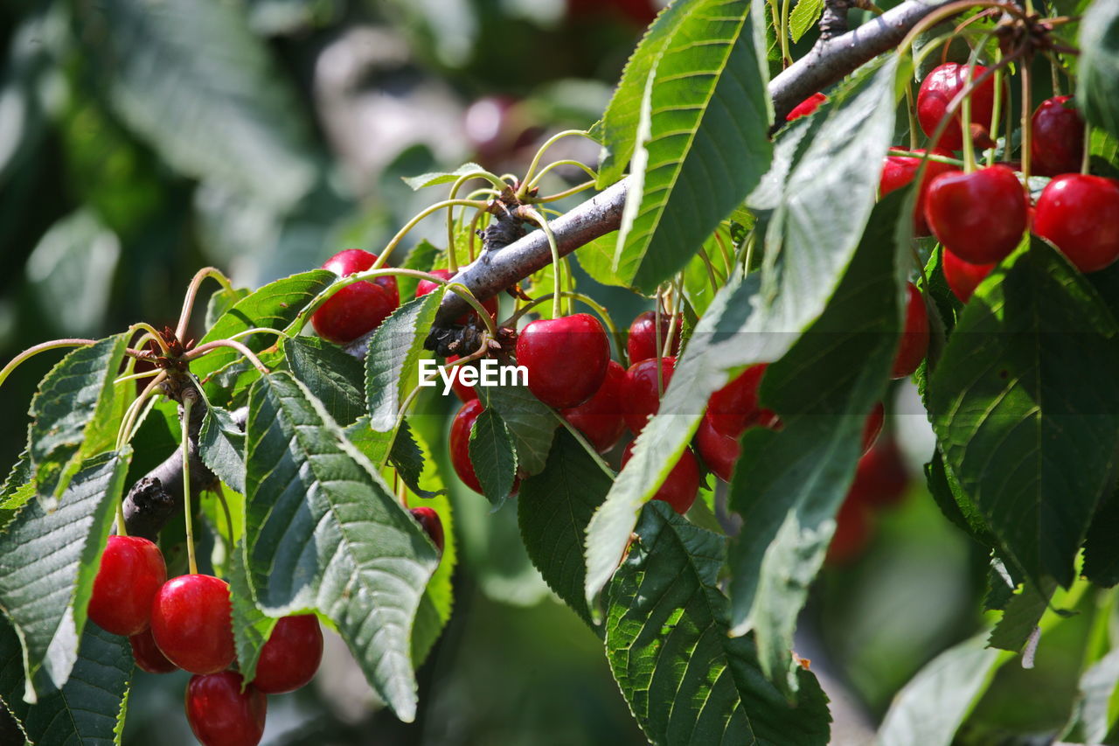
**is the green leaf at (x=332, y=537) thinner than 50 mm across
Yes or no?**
yes

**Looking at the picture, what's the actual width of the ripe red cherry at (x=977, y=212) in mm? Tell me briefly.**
Something like 22 mm.

